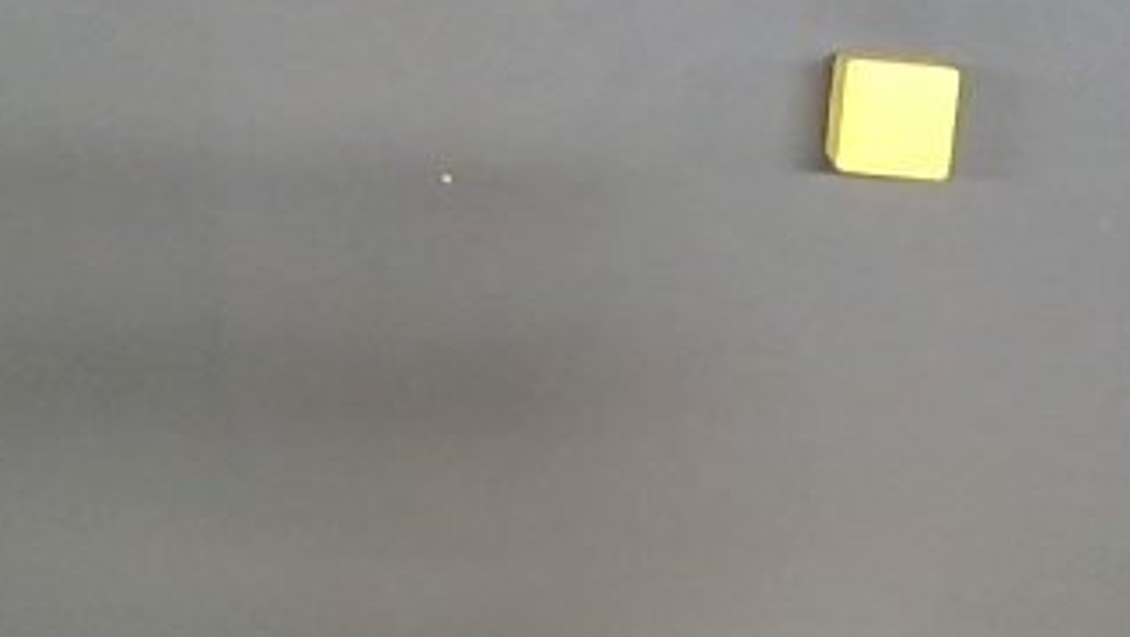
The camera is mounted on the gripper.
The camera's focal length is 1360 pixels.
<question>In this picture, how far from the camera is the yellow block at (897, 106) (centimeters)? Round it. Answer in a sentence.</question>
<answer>The z-distance from the camera to the yellow block at (897, 106) is 59 centimeters.</answer>
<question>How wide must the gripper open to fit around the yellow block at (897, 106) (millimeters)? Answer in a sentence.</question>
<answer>In reality, the yellow block at (897, 106) is 55 millimeters wide.</answer>
